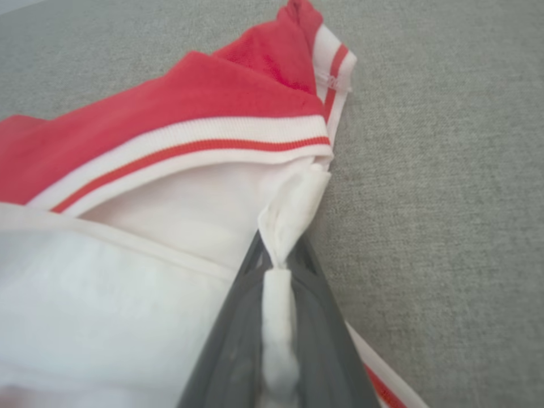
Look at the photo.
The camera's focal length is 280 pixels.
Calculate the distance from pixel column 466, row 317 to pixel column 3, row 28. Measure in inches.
15.2
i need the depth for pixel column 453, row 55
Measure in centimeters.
12.0
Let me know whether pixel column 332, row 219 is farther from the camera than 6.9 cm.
Yes
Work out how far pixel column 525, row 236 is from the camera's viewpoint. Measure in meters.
0.080
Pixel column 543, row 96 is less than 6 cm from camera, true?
No
